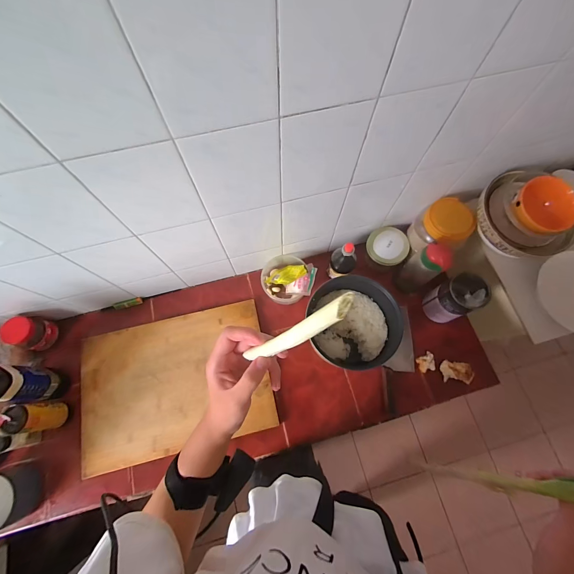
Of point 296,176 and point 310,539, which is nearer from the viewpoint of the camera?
point 310,539

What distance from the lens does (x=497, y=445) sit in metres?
1.232

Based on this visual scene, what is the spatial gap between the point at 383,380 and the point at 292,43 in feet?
2.362

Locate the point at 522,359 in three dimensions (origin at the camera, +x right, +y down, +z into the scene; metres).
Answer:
(1.104, 0.341, 1.318)

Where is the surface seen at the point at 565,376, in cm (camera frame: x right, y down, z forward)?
(127.5, 40.8, 128.7)

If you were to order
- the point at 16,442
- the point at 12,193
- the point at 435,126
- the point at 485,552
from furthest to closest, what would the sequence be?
the point at 485,552, the point at 16,442, the point at 435,126, the point at 12,193

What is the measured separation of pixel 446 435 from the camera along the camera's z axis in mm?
1265

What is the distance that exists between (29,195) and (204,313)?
0.475m

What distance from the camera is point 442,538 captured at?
1153mm

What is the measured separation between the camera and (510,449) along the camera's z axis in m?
1.222

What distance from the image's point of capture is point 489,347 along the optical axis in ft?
4.470

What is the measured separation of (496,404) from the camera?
127.8cm

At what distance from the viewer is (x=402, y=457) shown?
1.241 metres

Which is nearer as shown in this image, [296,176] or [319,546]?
[319,546]

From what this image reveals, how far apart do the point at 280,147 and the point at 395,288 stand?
0.574 metres

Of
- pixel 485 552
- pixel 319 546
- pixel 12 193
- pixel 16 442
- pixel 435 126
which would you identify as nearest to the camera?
pixel 319 546

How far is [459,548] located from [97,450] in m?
1.393

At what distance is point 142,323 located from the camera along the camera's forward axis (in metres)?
0.829

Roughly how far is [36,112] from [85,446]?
0.728 metres

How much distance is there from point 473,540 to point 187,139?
1.672 metres

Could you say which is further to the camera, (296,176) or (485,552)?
(485,552)

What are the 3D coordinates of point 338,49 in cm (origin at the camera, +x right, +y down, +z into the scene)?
(6.3, -28.7, 34.0)

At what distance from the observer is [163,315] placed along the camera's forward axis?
0.839m
